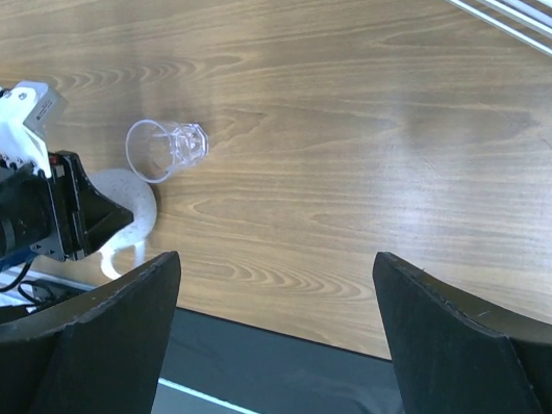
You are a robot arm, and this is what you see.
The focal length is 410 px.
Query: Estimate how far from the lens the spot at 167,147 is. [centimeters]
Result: Approximately 48.3 centimeters
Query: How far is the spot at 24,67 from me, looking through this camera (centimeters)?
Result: Approximately 56.2 centimeters
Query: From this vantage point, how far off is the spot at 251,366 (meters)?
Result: Approximately 0.508 meters
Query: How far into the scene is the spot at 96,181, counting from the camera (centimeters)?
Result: Approximately 45.5 centimeters
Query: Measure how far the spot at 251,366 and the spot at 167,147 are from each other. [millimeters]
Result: Approximately 289 millimeters
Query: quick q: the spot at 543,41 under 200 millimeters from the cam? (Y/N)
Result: N
